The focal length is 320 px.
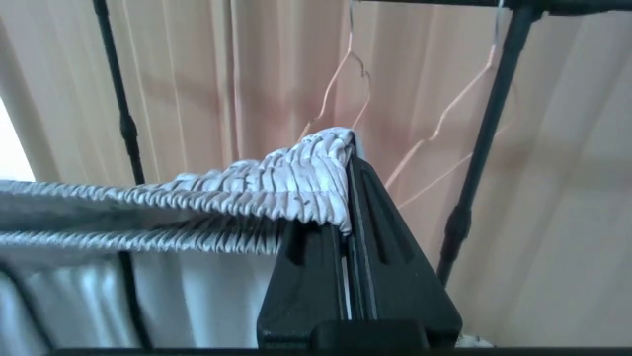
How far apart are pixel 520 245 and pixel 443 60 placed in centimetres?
52.8

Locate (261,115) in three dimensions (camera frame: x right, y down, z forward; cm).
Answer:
(-15.0, -18.0, 90.0)

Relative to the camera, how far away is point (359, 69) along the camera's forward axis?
2.484 ft

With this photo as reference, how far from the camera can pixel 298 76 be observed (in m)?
0.812

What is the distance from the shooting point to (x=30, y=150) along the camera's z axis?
4.454 feet

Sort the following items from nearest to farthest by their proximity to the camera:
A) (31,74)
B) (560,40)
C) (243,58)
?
1. (560,40)
2. (243,58)
3. (31,74)

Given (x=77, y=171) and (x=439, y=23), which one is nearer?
(x=439, y=23)

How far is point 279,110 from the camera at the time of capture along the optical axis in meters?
0.878

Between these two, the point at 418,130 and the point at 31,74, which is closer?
the point at 418,130

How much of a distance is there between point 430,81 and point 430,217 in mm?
360

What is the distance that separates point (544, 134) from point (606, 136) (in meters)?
0.111

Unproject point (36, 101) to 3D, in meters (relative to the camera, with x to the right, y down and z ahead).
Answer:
(-1.051, -0.295, 1.194)

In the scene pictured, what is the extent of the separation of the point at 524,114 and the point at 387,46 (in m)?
0.334

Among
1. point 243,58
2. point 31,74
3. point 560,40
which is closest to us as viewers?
point 560,40

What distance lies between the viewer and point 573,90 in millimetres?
648

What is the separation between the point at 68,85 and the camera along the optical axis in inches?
43.20

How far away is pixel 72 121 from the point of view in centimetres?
117.6

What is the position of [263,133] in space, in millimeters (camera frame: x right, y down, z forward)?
(-149, -131, 927)

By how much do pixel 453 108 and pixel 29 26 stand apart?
1317 mm

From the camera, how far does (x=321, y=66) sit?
0.781 m

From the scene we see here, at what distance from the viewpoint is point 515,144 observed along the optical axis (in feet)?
2.396

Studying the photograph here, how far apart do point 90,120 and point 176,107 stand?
0.407m

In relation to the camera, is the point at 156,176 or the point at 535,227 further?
the point at 156,176
